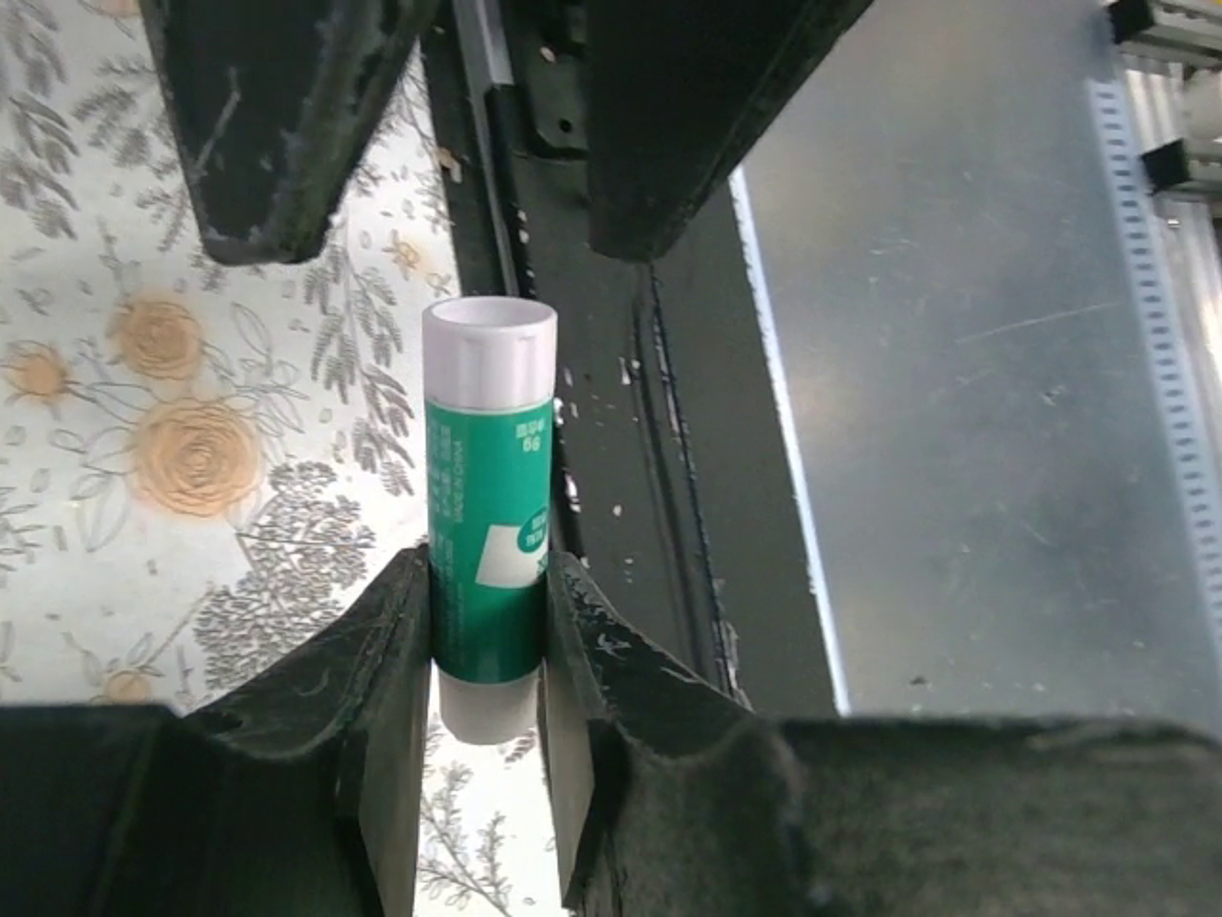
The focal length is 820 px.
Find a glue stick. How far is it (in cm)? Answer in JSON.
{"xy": [487, 333], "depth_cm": 11.3}
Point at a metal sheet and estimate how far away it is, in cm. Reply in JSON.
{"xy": [1016, 593], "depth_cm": 45.0}
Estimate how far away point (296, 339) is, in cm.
29.6
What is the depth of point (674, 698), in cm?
8.2
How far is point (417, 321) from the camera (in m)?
0.317
